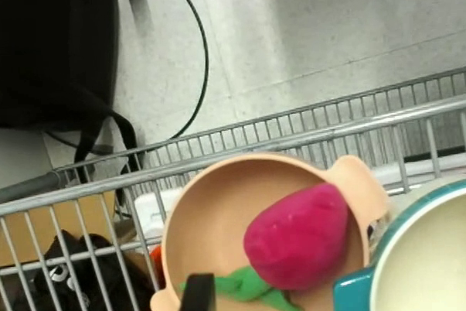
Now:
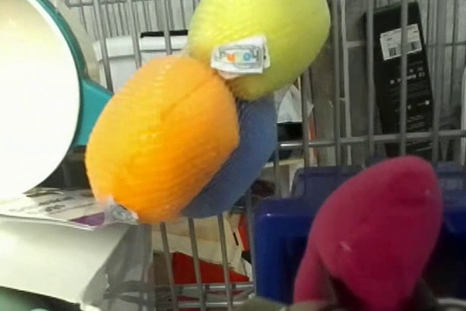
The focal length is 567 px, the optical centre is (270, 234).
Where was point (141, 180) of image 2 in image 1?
out of view
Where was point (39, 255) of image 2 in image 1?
out of view
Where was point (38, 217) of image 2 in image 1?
out of view
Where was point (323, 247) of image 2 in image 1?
moved
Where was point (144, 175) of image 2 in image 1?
out of view
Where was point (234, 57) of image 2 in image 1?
out of view
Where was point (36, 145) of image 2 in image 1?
out of view
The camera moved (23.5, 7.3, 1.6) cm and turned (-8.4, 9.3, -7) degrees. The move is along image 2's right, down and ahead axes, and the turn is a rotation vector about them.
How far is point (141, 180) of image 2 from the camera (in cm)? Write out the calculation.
Match in image 1: out of view, so can't triangulate
Depth ≈ 24.7 cm
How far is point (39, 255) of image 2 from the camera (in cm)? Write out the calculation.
Match in image 1: out of view, so can't triangulate
Depth ≈ 27.9 cm
